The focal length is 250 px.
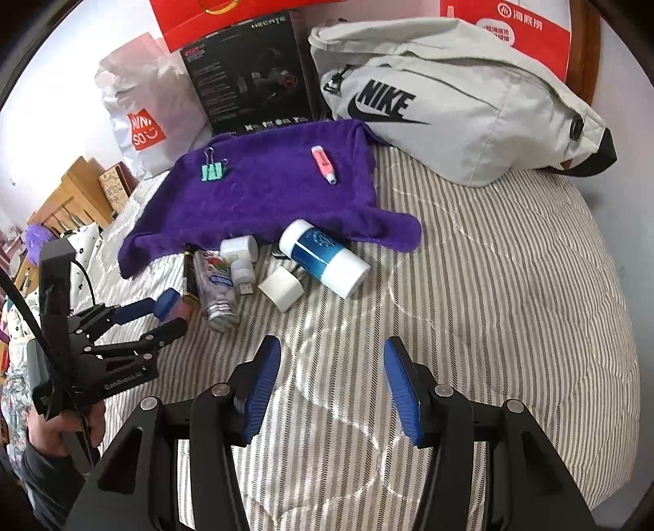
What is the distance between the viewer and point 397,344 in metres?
0.108

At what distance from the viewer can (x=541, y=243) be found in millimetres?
213

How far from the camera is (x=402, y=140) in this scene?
0.282 meters

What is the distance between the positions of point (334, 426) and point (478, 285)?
0.568ft

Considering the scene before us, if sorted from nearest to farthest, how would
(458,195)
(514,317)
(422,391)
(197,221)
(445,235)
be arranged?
1. (422,391)
2. (514,317)
3. (445,235)
4. (458,195)
5. (197,221)

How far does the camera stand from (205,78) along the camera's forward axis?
0.981 ft

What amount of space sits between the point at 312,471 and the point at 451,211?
28.5 centimetres

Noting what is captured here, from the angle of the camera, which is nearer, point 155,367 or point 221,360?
point 155,367

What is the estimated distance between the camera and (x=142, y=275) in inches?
10.98

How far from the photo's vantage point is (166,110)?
0.301 meters

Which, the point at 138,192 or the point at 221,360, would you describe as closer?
the point at 221,360

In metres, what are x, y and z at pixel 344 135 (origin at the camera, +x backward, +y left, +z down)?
(-0.321, -0.017, -0.205)

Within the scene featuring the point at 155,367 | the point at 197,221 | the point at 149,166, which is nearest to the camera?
the point at 155,367

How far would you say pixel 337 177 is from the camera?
0.295m

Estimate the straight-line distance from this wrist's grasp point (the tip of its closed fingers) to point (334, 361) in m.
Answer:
0.070

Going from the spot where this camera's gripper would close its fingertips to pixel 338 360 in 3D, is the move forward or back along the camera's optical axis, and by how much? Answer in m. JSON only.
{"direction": "forward", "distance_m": 0.063}

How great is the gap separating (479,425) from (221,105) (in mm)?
537

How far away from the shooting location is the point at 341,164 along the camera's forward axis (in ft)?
1.015

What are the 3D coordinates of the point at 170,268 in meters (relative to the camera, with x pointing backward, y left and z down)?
(-0.276, 0.209, -0.013)

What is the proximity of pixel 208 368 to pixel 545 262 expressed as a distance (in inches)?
14.32

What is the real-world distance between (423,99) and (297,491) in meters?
0.395

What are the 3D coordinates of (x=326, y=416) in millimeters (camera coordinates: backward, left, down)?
(-170, 4, 104)

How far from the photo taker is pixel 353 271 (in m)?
0.195

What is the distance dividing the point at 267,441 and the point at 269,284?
0.431ft

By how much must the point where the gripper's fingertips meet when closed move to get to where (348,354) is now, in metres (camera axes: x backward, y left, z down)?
(-0.064, -0.012, 0.024)

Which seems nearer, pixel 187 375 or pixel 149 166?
pixel 187 375

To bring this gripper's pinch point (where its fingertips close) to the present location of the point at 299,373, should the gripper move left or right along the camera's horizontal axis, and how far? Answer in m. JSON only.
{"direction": "left", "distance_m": 0.027}
